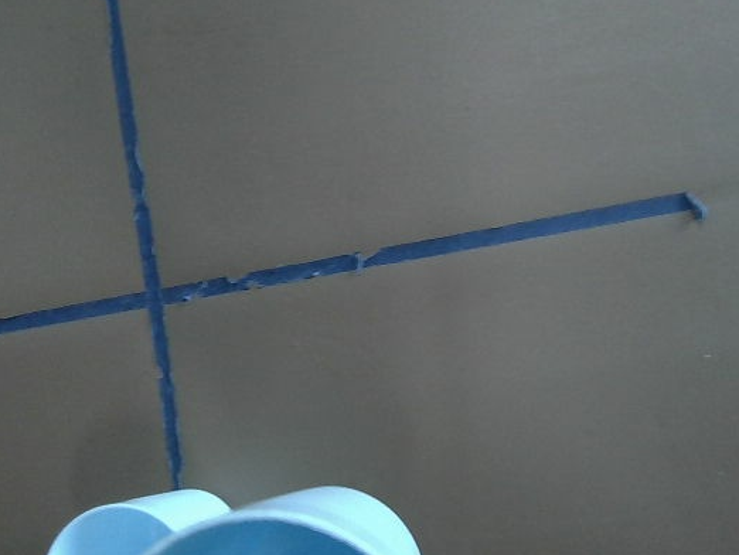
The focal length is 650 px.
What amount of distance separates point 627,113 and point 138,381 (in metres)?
0.320

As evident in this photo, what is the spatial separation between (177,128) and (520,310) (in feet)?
0.759

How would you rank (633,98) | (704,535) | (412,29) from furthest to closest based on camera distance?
(412,29), (633,98), (704,535)

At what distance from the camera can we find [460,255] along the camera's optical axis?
14.49 inches

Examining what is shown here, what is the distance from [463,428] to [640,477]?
9.6 cm

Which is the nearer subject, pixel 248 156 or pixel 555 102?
pixel 555 102

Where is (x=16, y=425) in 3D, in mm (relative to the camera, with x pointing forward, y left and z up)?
(399, 215, -90)

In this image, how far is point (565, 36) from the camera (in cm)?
37.1

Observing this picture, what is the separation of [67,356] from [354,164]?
20.9cm

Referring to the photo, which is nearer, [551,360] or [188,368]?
[551,360]

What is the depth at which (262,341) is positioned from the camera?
0.381m

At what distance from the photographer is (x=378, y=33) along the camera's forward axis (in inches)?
15.29

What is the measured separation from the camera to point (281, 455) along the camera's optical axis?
37.3 centimetres

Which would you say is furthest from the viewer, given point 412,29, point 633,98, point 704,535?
point 412,29

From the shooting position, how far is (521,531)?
349 millimetres

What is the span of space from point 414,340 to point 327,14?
0.200 m

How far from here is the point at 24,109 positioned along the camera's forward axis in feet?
1.376

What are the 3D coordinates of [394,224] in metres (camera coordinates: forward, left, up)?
(0.376, -0.014, 0.030)

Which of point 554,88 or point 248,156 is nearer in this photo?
point 554,88

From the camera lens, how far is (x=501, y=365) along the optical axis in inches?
14.13

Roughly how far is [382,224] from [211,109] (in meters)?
0.127

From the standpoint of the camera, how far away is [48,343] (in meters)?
0.401

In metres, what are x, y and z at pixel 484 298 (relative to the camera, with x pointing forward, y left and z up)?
(0.364, -0.064, -0.011)
